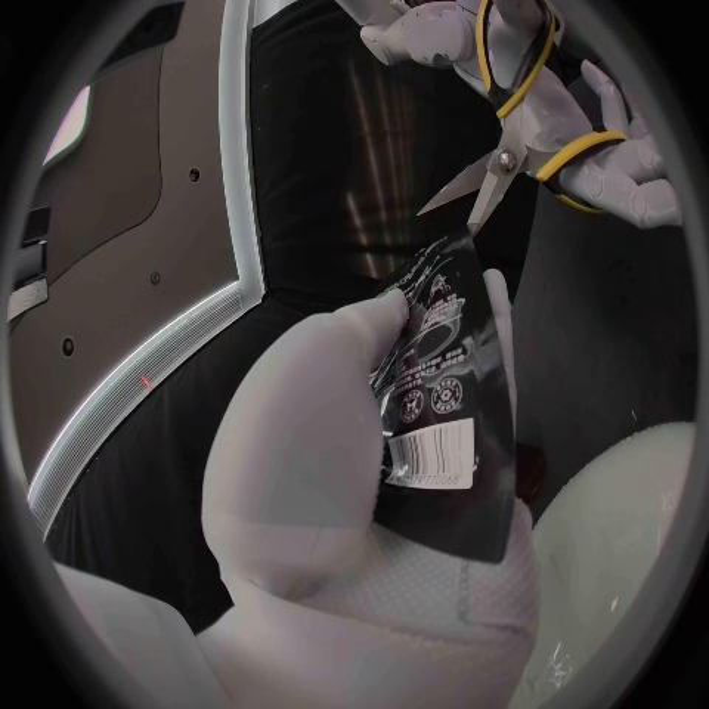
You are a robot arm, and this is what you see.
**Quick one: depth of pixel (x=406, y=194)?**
32.6 inches

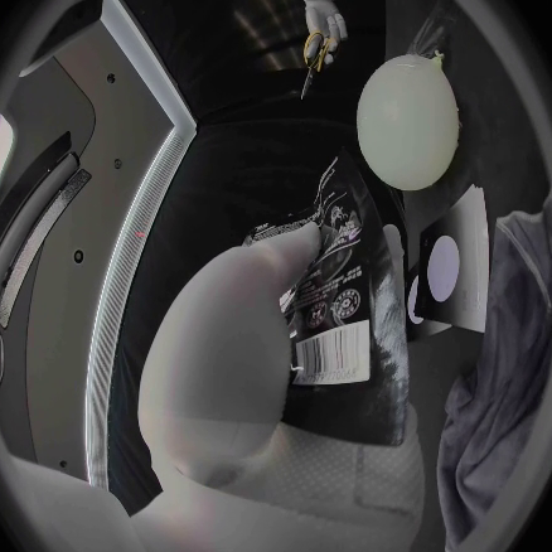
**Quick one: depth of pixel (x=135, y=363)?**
34.7 inches

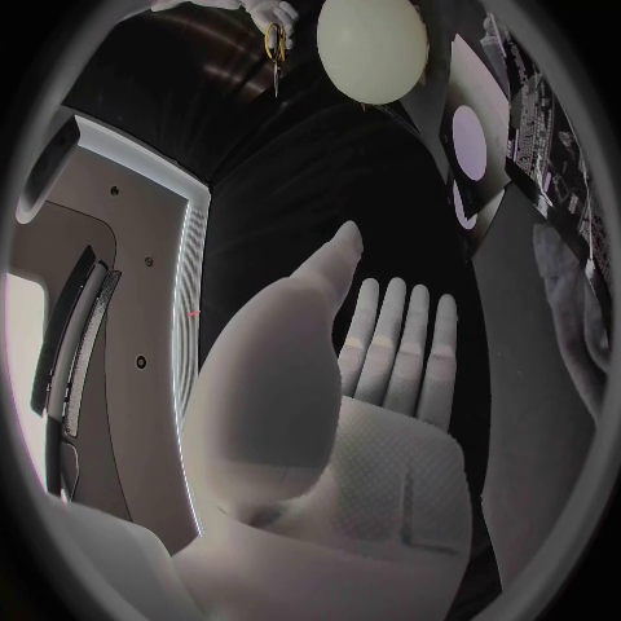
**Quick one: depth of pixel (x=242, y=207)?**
42.9 inches

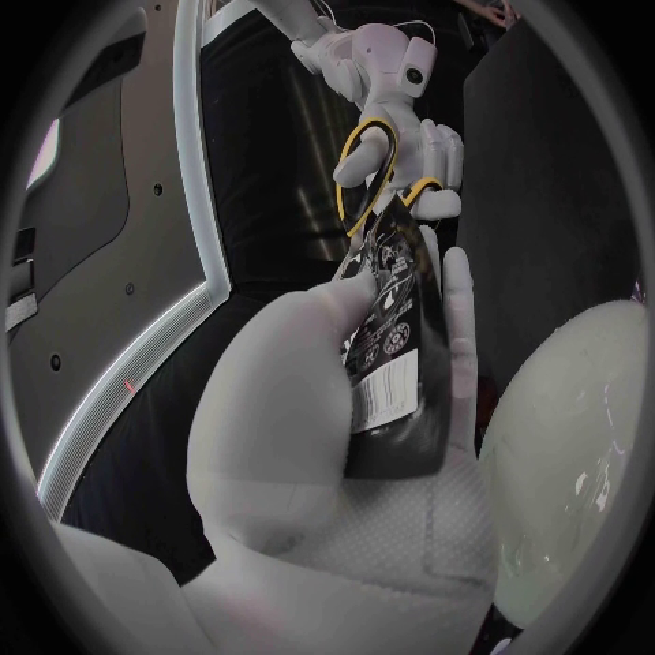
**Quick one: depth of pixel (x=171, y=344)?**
41.0 inches

